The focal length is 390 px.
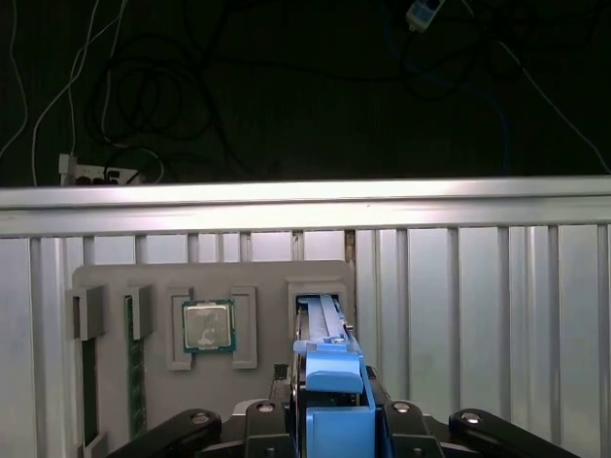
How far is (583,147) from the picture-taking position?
117.3cm

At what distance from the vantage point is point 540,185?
29.8cm

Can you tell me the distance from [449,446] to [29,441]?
330mm

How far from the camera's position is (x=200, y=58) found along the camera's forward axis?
113.1 cm

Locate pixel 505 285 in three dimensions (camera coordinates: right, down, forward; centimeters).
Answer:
(15.7, 4.5, 30.0)

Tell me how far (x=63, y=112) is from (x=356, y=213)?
1.17m

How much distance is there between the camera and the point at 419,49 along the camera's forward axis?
3.781 ft

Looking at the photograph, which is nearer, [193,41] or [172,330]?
[172,330]

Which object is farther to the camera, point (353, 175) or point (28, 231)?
point (353, 175)

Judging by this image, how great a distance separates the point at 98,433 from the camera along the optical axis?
27.9cm

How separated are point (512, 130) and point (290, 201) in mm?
1116

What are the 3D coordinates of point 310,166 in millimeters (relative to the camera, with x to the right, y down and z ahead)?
(14, -185, 1142)

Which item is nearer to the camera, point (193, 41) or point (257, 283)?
point (257, 283)

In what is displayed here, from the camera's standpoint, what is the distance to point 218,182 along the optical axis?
29.4 centimetres

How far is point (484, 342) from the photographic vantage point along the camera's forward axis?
0.981ft

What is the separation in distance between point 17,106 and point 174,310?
1209mm

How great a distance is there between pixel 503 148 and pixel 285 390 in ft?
4.07

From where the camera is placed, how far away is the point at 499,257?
299 millimetres

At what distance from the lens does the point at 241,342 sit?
0.904 ft

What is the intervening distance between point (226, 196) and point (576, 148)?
127.3 centimetres

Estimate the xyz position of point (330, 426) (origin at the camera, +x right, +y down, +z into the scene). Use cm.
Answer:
(0.8, 5.9, 11.4)
